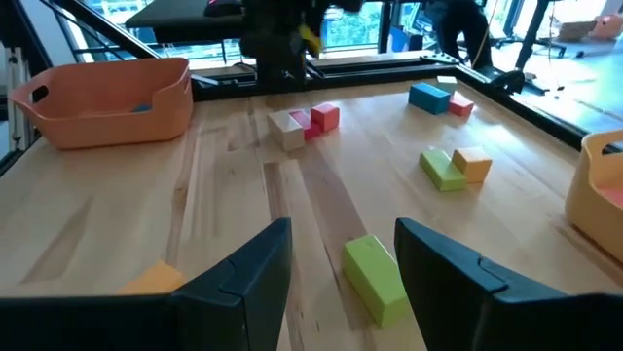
### If a box is put right beside the cube located at [472, 161] on its left-hand side in the picture, is it horizontally closer to the green block located at [371, 267] than the cube located at [472, 161] is?
yes

### After a 90-degree counterclockwise rotation of the image, is the cube located at [472, 161] positioned below or above the red block located at [325, 112]?
above

### Compared with the green block located at [371, 267], does the red block located at [325, 112] need the focus ring turned more toward infinity?
yes

### If a photographer sorted just the green block located at [371, 267] and the cube located at [472, 161] into near and far layers, would the green block located at [371, 267] go in the background or the foreground?
the foreground

